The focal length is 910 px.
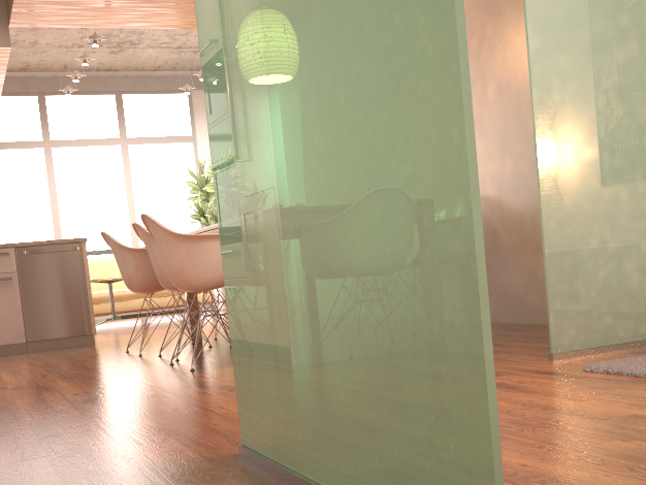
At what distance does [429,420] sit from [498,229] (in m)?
4.62

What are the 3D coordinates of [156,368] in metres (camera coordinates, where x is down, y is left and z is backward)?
(0.71, 0.94, -5.11)

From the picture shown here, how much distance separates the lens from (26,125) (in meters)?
12.4

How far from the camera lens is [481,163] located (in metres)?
6.07

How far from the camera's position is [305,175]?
72.4 inches

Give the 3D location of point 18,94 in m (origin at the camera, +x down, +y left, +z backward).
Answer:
(-1.94, 4.03, -12.43)

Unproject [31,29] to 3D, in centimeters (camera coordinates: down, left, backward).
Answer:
(-235, 324, -1054)

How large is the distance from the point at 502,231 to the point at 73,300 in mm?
3651

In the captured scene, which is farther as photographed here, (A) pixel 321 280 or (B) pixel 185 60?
(B) pixel 185 60

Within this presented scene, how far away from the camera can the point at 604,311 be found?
12.8 ft

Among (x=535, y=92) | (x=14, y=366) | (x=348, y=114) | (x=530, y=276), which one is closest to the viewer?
(x=348, y=114)

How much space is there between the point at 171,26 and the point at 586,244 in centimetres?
573

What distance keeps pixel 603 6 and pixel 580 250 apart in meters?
1.04

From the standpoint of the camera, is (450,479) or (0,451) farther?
(0,451)

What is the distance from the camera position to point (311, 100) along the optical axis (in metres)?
1.78

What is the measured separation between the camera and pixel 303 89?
5.94 ft

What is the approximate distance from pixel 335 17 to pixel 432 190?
0.44 meters

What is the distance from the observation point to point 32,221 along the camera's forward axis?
488 inches

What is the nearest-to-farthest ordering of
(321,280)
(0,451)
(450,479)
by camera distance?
1. (450,479)
2. (321,280)
3. (0,451)

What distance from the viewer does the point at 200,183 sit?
12639 mm

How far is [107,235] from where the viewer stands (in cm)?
620

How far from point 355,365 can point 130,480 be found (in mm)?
886

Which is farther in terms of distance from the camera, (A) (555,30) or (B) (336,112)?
(A) (555,30)
